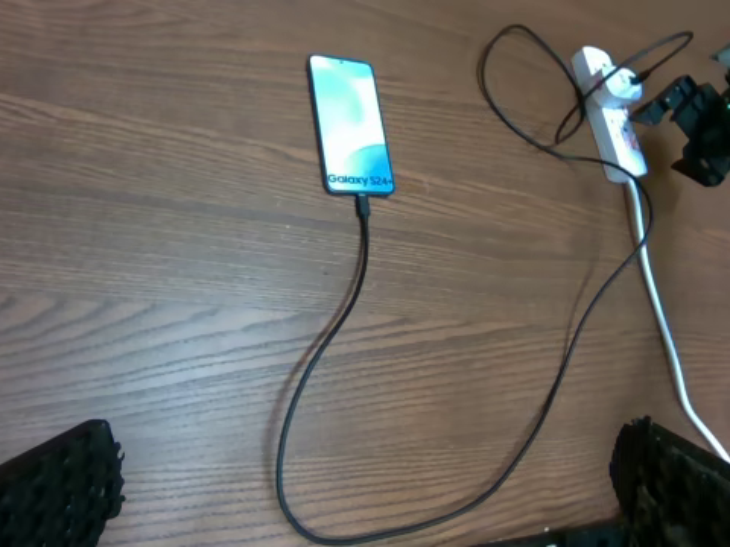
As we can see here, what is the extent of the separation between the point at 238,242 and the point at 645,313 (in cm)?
51.8

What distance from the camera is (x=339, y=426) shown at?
0.417 metres

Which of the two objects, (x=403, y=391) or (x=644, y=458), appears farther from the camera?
(x=403, y=391)

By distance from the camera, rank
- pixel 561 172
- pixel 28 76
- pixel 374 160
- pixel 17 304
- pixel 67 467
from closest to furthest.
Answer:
pixel 67 467
pixel 17 304
pixel 28 76
pixel 374 160
pixel 561 172

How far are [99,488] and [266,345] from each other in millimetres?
322

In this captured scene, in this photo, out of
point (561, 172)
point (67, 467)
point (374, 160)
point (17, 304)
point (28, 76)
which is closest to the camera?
point (67, 467)

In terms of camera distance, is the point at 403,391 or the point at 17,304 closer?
the point at 17,304

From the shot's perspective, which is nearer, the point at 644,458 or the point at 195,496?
the point at 644,458

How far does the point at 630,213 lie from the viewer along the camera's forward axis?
681 mm

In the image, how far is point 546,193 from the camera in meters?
0.617

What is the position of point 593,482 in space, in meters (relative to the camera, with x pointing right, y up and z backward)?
(0.240, -0.219, -0.518)

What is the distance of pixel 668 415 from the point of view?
59.8 cm

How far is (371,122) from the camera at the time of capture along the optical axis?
1.695 feet

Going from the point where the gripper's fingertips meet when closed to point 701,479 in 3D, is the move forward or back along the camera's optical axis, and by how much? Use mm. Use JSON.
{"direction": "back", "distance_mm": 25}

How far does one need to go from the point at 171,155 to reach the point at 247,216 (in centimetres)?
8.2

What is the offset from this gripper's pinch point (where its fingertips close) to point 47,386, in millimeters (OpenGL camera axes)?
(-217, -44, -240)

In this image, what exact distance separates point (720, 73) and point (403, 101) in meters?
0.758

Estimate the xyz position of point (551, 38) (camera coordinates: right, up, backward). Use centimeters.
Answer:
(27.2, 34.4, -72.4)

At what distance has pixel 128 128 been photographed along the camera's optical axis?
16.22 inches

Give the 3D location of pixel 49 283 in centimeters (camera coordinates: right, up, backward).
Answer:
(-23.0, -0.7, -35.4)

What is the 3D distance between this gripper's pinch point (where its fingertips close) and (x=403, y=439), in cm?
36.4

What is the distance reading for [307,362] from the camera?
0.422 metres

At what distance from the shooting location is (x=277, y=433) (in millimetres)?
393

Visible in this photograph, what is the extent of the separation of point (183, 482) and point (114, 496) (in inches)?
11.50

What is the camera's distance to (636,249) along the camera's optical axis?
2.151ft

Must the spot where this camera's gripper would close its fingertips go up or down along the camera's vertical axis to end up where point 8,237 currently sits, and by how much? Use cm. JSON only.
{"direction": "up", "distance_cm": 6.0}

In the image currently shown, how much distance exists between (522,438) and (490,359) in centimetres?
8.4
